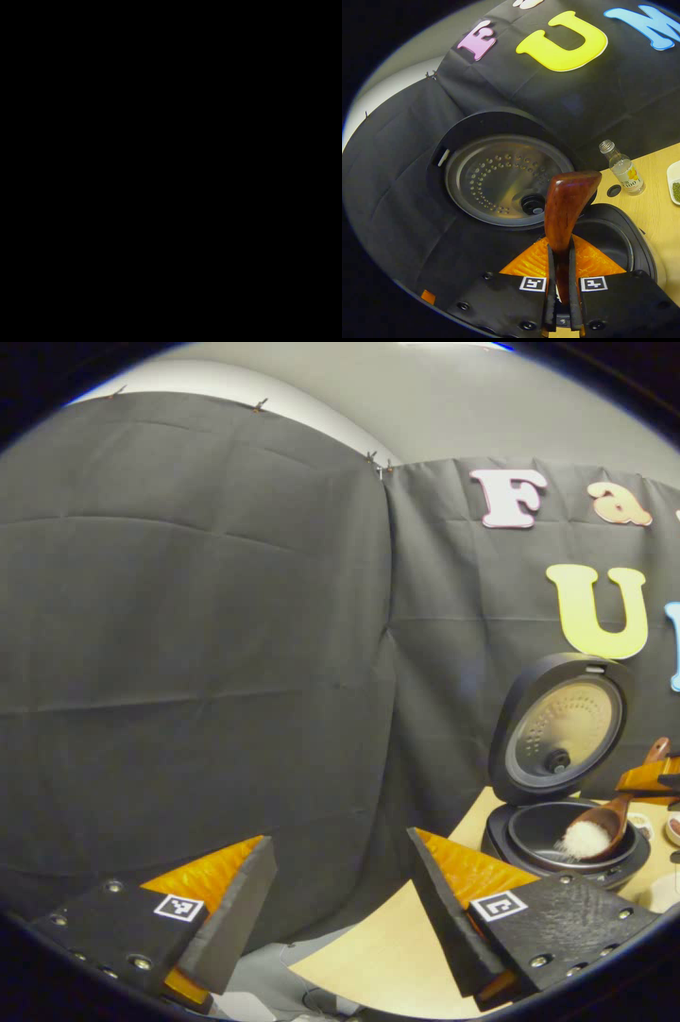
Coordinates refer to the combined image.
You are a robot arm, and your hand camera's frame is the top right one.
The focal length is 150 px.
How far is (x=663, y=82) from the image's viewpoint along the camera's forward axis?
21.8cm

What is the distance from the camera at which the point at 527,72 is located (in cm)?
51.3

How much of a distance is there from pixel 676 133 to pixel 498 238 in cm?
95.7

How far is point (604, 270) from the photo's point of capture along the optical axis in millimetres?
61

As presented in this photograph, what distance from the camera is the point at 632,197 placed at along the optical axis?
31.9 cm

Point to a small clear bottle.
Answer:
(624, 168)

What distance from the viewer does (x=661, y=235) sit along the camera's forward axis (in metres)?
0.16

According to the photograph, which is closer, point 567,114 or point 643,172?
point 643,172

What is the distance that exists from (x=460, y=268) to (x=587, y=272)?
0.75m

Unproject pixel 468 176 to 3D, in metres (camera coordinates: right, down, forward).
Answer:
(-0.058, 0.011, 0.196)

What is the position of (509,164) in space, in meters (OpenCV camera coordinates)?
(-0.002, -0.005, 0.182)

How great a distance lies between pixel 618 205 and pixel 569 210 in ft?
1.28

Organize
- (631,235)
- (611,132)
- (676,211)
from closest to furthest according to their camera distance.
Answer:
(631,235) → (676,211) → (611,132)

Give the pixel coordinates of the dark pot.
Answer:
(619, 239)

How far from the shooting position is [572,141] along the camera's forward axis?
573 millimetres

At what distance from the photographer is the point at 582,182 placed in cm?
7.8

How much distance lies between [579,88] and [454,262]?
1.01 metres

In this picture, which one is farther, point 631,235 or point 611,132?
point 611,132

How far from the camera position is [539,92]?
1.747 ft
